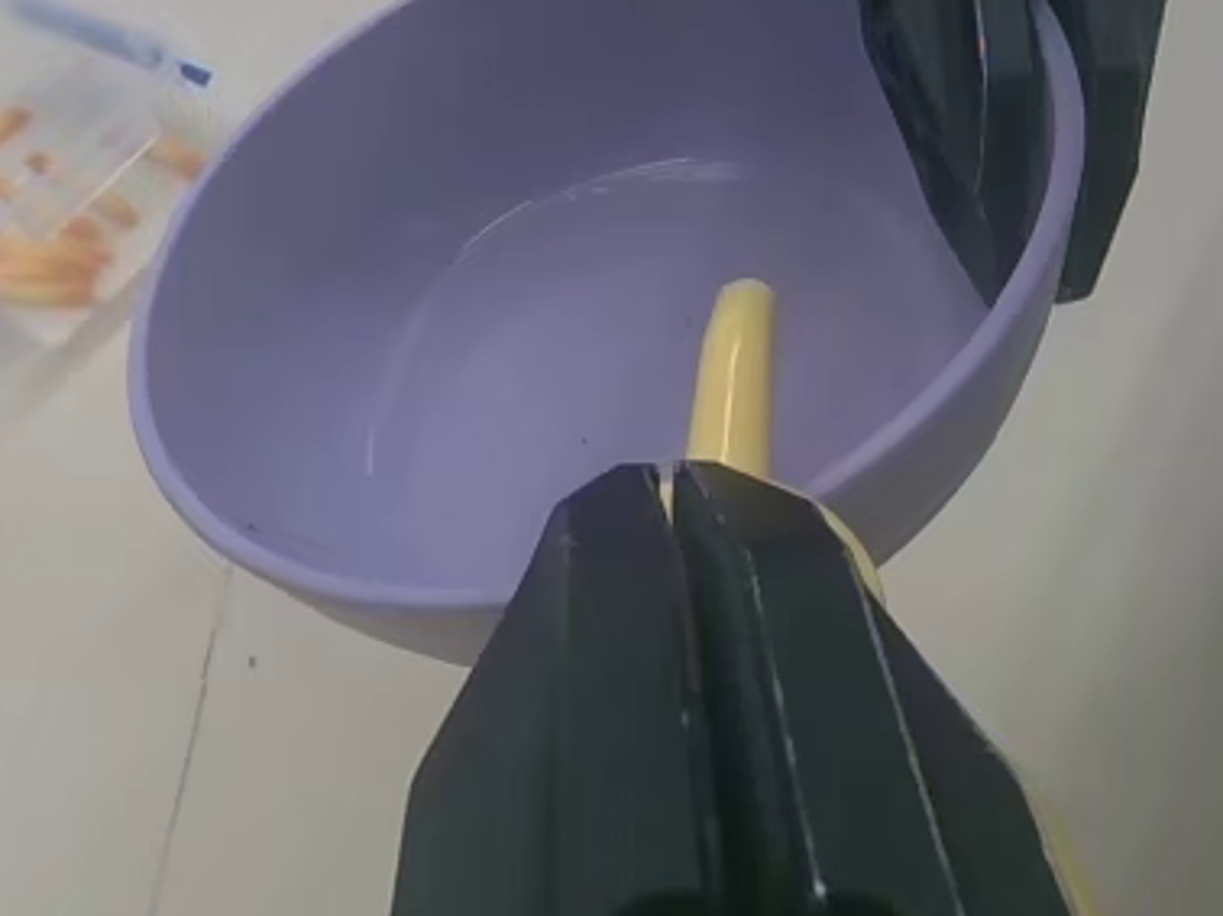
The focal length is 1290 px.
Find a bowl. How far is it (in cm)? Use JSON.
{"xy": [428, 305], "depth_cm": 22.3}
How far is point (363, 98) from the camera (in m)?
0.214
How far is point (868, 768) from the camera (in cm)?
6.1
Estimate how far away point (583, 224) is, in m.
0.223
